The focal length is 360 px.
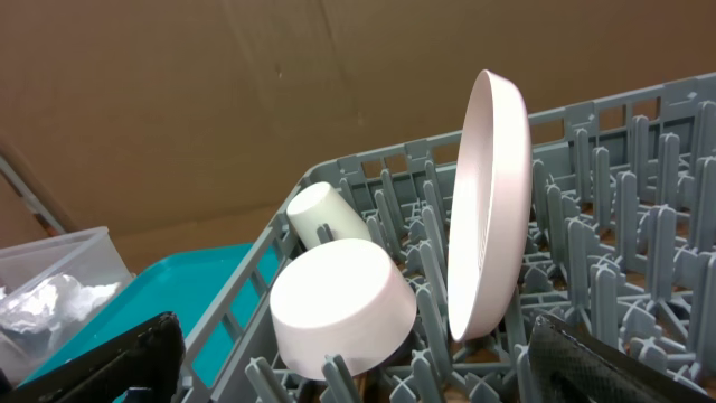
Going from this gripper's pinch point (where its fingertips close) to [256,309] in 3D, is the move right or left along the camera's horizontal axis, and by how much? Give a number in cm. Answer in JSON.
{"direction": "left", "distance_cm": 8.7}

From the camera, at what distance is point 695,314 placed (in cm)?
22.1

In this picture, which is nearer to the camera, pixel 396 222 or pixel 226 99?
pixel 396 222

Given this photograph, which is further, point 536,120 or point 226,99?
point 226,99

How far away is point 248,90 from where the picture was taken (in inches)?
24.06

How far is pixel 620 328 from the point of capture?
0.831 ft

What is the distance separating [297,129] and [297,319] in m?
0.432

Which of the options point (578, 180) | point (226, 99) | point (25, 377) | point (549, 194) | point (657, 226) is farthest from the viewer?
point (226, 99)

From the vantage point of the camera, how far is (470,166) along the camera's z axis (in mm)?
330

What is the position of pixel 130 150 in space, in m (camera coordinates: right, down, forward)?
(-0.457, -0.100, 0.734)

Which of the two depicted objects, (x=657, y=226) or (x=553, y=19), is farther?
(x=553, y=19)

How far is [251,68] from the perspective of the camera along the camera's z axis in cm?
59.2

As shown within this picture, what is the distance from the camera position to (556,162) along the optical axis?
42.1cm

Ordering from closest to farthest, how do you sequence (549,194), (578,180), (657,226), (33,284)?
(657,226)
(549,194)
(578,180)
(33,284)

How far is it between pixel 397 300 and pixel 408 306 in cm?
1.6

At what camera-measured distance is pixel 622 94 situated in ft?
1.275

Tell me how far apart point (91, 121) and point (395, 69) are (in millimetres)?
616

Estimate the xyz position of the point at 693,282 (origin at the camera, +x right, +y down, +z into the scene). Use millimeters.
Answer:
(249, 61, 264)

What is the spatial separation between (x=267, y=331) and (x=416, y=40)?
0.432m

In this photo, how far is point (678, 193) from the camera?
33.3 cm

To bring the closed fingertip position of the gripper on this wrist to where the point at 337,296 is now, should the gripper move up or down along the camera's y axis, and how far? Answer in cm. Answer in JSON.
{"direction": "down", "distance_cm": 3.3}

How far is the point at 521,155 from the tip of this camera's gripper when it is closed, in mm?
125

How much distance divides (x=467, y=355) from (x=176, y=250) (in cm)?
57.7

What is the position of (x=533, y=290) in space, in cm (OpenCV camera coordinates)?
(14.8, 7.5, 30.1)

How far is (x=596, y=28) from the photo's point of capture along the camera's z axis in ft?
1.530

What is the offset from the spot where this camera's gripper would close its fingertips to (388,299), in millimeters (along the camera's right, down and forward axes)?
(24, 35, 159)

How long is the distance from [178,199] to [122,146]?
0.495 feet
